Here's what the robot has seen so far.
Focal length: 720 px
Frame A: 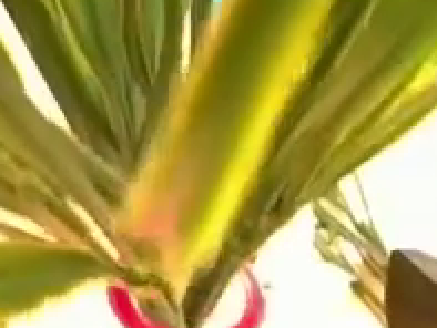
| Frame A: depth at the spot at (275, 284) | 0.337m |
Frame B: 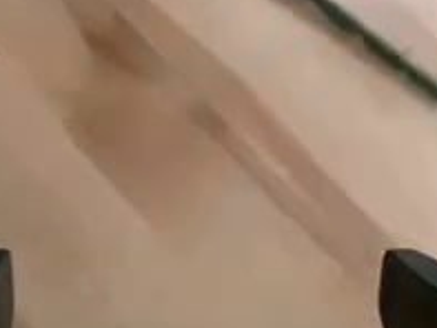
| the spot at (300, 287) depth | 0.214m |
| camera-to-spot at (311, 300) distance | 0.212m |
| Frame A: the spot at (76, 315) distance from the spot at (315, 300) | 0.110m |
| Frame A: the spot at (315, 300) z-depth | 0.335m |
